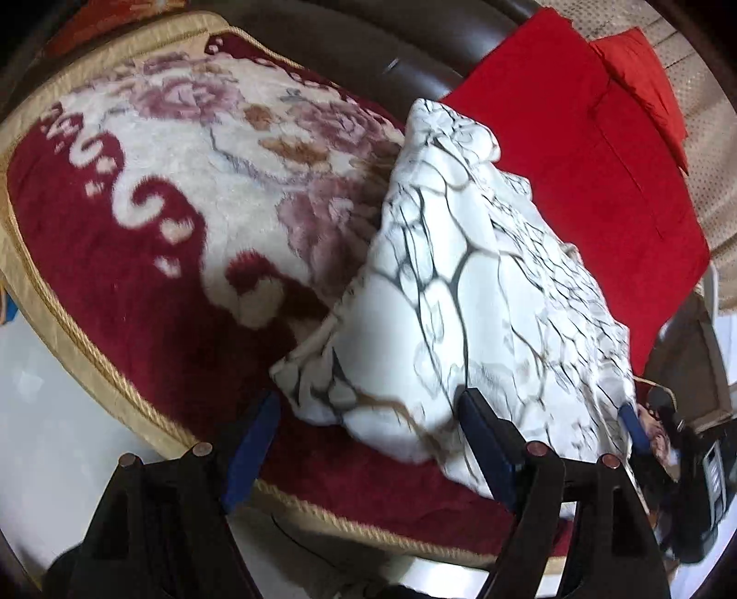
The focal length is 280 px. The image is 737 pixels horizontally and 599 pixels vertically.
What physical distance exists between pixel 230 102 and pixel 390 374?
0.30 m

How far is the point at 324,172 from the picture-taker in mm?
208

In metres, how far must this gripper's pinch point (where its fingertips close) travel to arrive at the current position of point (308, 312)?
0.05

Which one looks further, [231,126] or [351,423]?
[231,126]

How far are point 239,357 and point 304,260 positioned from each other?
2.65 inches

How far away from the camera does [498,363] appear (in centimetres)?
11.2

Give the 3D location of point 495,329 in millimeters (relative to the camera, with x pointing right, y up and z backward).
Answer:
(55, -6, -112)

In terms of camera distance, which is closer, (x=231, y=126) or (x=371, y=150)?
(x=231, y=126)

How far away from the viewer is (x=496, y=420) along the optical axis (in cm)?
8.3

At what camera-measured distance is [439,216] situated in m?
0.11

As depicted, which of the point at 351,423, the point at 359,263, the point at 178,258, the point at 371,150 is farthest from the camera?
the point at 371,150

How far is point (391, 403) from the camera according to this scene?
88 mm

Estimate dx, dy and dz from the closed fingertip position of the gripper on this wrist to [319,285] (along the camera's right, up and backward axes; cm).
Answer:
(-2.6, 5.2, -2.6)

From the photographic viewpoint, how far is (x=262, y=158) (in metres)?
0.18

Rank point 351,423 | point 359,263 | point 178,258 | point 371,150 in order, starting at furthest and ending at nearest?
point 371,150, point 359,263, point 178,258, point 351,423

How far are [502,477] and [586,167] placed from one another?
69.1 centimetres

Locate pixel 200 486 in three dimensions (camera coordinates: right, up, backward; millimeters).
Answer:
(-42, -43, -52)

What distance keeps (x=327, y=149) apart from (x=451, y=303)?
0.21m

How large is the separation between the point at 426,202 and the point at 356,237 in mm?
86

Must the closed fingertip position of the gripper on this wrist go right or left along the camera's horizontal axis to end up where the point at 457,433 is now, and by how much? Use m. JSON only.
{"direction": "right", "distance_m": 0.036}

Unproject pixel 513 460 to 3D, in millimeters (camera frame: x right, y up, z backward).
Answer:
(42, -41, -65)

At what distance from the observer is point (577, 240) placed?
478mm

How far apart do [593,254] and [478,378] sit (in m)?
0.62

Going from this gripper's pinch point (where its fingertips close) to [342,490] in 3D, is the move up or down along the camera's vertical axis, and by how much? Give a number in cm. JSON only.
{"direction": "down", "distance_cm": 4.6}

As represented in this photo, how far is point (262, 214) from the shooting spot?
15.7 centimetres

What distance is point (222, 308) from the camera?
0.13m

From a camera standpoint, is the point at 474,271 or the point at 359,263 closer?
the point at 474,271
